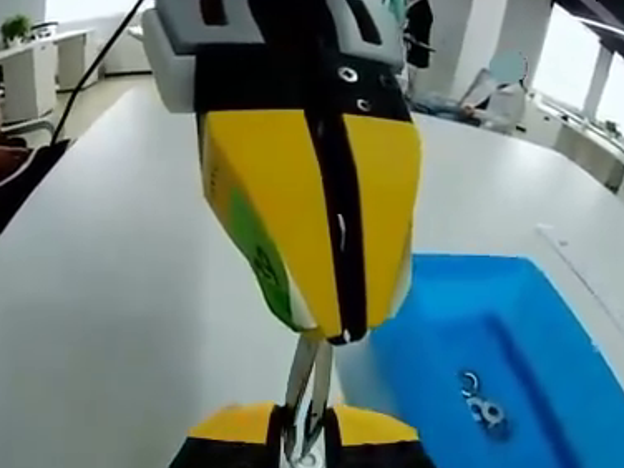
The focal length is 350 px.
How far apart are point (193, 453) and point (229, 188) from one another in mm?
63

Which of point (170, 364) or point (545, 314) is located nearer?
point (170, 364)

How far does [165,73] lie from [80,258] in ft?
0.664

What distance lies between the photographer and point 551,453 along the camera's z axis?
0.142 m

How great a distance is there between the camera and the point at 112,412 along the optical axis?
0.134 meters

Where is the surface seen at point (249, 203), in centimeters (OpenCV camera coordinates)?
(-1.1, -0.6, 6.4)

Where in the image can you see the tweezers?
(307, 389)

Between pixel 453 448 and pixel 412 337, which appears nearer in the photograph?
pixel 453 448

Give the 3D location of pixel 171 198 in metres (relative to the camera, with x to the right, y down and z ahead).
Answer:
(-0.125, -0.033, 0.296)

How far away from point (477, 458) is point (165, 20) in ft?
0.563

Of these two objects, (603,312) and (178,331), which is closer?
(178,331)

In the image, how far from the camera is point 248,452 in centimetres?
7.1

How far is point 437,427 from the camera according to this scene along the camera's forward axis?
13.0 cm

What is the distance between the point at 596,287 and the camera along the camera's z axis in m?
0.299

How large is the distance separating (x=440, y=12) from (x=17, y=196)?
15.077 feet

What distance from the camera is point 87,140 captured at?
379 millimetres

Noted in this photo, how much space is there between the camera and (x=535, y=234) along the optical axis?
1.212 feet

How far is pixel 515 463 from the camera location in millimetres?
138
